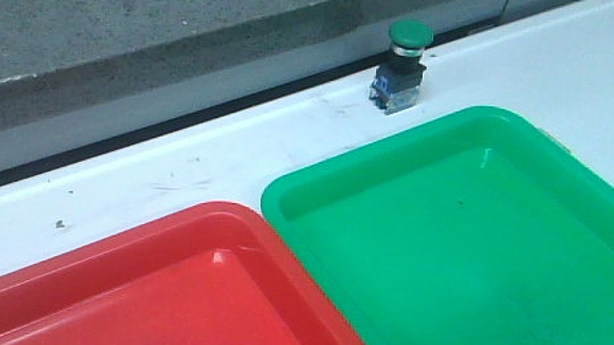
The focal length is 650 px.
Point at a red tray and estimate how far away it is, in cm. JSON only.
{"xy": [197, 293], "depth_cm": 46.0}
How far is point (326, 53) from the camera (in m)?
0.607
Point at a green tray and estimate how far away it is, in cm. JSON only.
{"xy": [460, 238], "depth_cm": 50.1}
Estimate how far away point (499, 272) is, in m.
0.481
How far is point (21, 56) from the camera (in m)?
0.475
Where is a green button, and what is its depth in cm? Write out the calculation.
Location: (407, 32)
Opposite edges: (390, 33), (432, 33)
Size in pixels = 432 - 390 = 42 px
Real size ≈ 3.7 cm
Depth = focal length × real size / size in pixels = 650 × 3.7 / 42 = 57.3 cm
